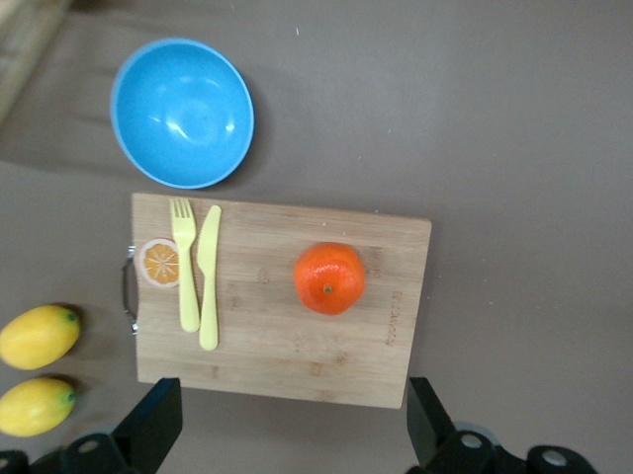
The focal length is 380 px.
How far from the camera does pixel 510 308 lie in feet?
1.472

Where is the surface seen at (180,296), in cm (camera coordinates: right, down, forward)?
(-15.9, 6.4, 43.8)

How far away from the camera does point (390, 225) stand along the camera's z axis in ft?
1.367

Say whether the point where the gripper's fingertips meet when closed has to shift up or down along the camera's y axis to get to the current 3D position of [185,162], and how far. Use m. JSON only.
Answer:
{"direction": "up", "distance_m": 0.143}

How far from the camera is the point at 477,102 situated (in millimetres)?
396

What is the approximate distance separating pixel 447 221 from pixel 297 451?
1.165 ft

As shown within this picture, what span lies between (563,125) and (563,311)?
0.696ft

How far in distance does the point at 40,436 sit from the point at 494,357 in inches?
23.70

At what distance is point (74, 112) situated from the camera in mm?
411

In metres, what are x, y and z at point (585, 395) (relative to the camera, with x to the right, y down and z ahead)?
(0.330, 0.192, 0.472)

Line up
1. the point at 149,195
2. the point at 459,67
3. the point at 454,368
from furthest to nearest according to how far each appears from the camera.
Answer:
the point at 454,368, the point at 149,195, the point at 459,67

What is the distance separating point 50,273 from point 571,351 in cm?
63.3

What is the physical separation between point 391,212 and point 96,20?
1.202 ft

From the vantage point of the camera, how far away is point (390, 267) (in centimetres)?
42.8

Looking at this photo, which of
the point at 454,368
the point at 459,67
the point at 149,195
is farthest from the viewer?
the point at 454,368

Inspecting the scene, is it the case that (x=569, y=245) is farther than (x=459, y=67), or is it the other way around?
(x=569, y=245)

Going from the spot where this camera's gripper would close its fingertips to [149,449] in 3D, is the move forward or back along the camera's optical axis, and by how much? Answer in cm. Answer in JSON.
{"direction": "back", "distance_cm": 4.2}

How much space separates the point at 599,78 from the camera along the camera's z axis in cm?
38.7

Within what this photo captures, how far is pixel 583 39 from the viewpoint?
1.245 ft

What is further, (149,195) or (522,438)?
(522,438)

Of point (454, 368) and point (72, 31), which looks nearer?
point (72, 31)

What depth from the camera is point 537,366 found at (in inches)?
18.31

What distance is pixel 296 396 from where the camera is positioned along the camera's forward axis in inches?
18.56

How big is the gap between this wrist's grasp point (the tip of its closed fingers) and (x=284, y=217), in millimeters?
270

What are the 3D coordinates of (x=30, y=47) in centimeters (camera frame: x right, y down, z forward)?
(-29.3, -19.6, 38.5)

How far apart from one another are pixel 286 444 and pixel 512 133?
0.467 metres

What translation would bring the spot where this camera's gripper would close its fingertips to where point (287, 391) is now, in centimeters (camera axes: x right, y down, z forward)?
(-2.9, 12.3, 30.6)
